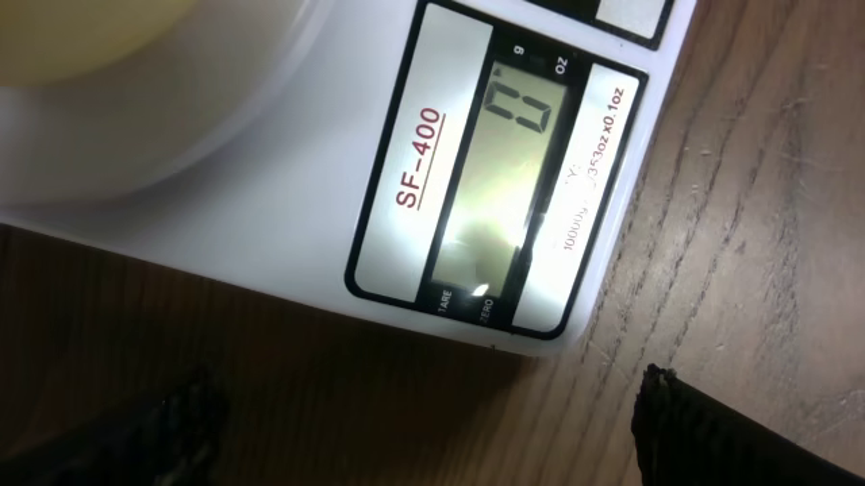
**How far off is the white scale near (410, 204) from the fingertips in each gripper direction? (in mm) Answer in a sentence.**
The end effector reaches the white scale with its fingertips after moving 5 millimetres left, 36 millimetres up and 23 millimetres forward.

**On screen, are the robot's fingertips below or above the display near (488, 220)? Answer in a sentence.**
In the image, the robot's fingertips are below the display near (488, 220).

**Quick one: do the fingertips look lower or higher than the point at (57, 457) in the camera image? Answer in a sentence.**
The fingertips are higher in the camera image.

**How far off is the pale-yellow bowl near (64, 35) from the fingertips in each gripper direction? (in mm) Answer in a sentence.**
The end effector reaches the pale-yellow bowl with its fingertips after moving 64 millimetres left, 71 millimetres up and 14 millimetres forward.

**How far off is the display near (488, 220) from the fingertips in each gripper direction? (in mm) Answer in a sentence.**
The end effector reaches the display near (488, 220) with its fingertips after moving 13 millimetres right, 32 millimetres up and 24 millimetres forward.

